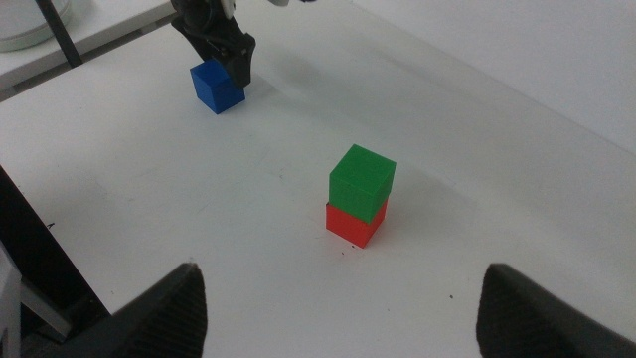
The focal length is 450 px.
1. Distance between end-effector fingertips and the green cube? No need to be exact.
33 cm in a straight line.
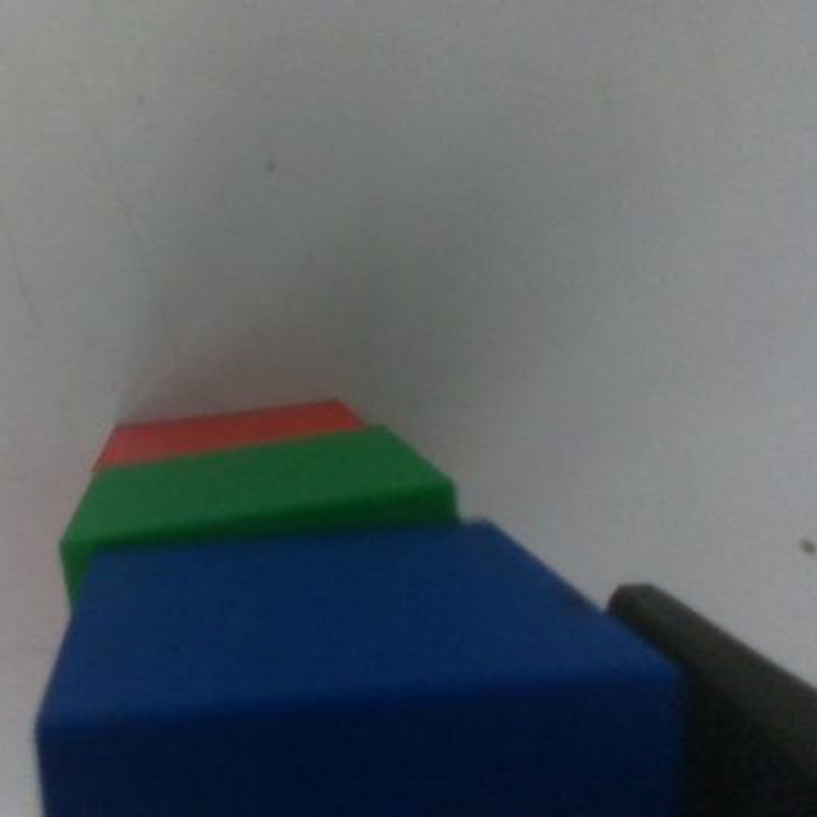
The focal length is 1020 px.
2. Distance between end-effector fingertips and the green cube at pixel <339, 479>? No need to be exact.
4 cm in a straight line.
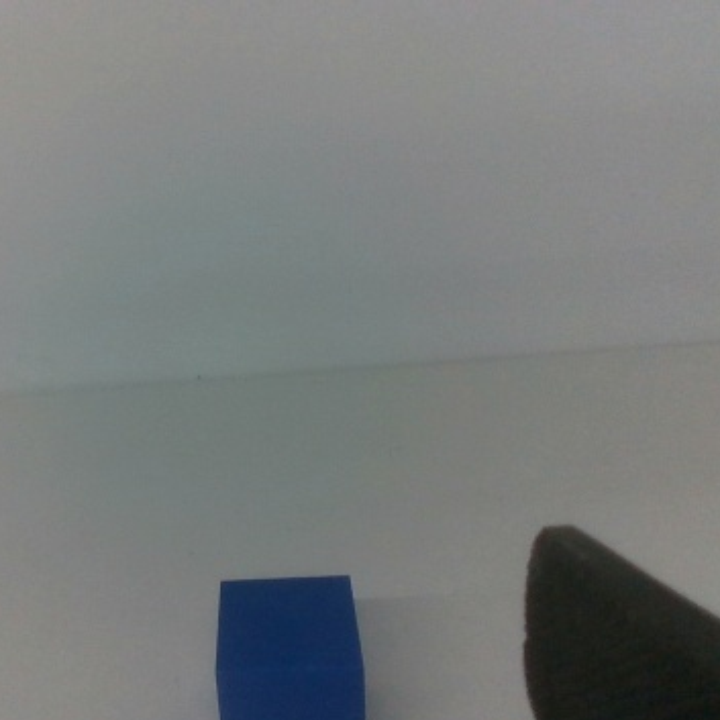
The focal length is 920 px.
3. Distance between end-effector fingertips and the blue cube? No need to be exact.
21 cm in a straight line.
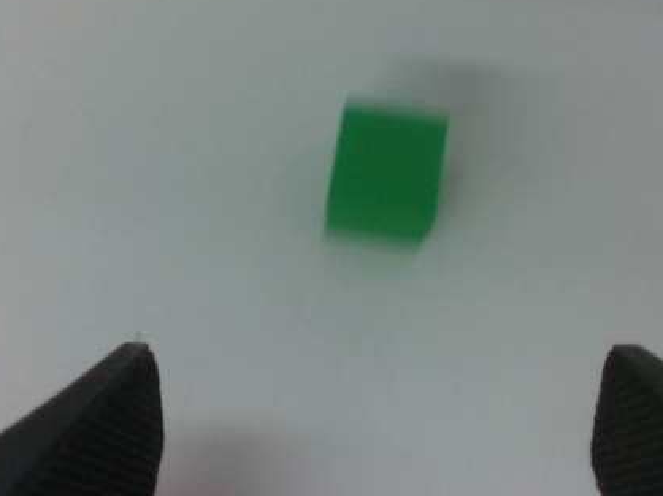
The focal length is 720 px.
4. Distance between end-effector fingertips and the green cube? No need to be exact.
22 cm in a straight line.
